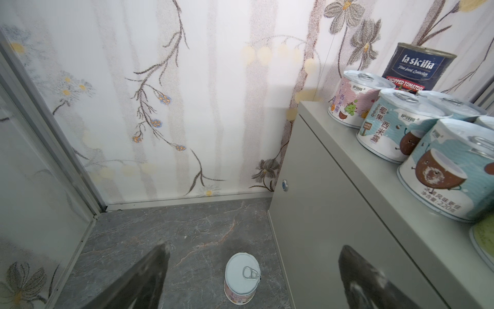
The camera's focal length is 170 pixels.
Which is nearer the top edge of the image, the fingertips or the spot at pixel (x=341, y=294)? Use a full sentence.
The fingertips are nearer the top of the image than the spot at pixel (x=341, y=294).

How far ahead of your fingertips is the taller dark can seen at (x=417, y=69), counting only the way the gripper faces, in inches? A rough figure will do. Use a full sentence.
Along the tool axis, the taller dark can seen at (x=417, y=69) sits beyond the tool tip by 8 inches.

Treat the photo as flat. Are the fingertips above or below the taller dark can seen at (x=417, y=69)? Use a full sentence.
The fingertips appear below the taller dark can seen at (x=417, y=69) in the photo.

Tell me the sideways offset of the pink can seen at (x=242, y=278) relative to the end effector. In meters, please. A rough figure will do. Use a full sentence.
With respect to the gripper tips, the lateral displacement of the pink can seen at (x=242, y=278) is 0.02 meters to the left.

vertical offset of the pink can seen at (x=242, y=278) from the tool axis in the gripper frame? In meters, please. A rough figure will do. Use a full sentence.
The gripper's vertical error to the pink can seen at (x=242, y=278), expressed in its own frame, is 0.29 meters down.

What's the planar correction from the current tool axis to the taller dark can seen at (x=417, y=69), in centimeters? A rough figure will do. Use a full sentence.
To center the taller dark can seen at (x=417, y=69) on the tool axis, the gripper moves 24 centimeters to the right and 8 centimeters up.

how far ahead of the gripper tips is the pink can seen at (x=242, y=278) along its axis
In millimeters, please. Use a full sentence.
Projected onto the approach axis, the distance from the fingertips to the pink can seen at (x=242, y=278) comes to 147 millimeters.

